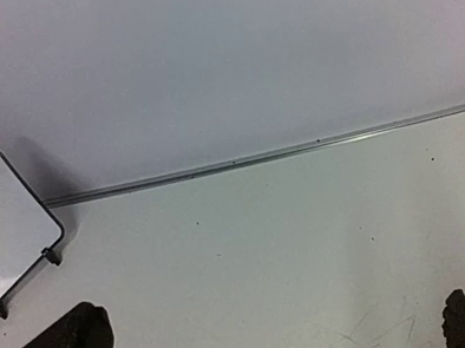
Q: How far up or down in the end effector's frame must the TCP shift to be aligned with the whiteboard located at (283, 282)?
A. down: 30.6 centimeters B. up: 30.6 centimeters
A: A
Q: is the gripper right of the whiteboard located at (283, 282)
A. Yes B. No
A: B
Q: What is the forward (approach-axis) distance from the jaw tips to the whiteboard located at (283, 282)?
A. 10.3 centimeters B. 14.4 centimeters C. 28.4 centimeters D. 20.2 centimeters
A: C
